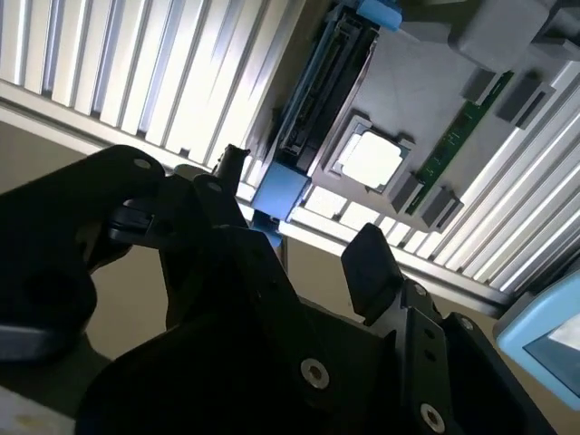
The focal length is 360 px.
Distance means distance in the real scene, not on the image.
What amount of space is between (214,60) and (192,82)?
0.027 metres

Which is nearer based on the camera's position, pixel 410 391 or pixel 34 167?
pixel 410 391

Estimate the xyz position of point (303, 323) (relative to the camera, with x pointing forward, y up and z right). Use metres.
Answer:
(0.075, -0.023, 0.003)

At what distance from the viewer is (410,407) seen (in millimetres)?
67

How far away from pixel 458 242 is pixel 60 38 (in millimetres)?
409

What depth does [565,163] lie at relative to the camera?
325mm

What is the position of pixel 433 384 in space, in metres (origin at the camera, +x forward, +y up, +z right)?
(0.076, -0.036, 0.031)

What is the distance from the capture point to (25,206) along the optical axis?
0.071 m

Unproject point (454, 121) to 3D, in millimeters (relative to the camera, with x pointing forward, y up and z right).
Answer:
(300, 79, 140)

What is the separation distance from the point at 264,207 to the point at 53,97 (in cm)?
25.6

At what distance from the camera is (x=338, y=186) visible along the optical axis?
1.104ft

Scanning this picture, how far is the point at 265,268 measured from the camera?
8.5cm

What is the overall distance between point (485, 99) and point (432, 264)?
18.1 cm

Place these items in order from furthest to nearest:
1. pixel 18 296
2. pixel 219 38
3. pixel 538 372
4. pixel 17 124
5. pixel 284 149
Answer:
pixel 538 372, pixel 17 124, pixel 219 38, pixel 284 149, pixel 18 296

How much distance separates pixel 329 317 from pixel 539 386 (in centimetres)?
56.6

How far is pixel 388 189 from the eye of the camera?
1.074 feet

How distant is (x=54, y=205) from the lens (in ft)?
0.244

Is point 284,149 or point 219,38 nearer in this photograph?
point 284,149

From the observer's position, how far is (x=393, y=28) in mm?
129

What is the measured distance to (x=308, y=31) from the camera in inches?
10.55

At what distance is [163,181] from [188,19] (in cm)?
22.5

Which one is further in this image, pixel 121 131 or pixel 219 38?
pixel 121 131

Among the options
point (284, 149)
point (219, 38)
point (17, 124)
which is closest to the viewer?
point (284, 149)
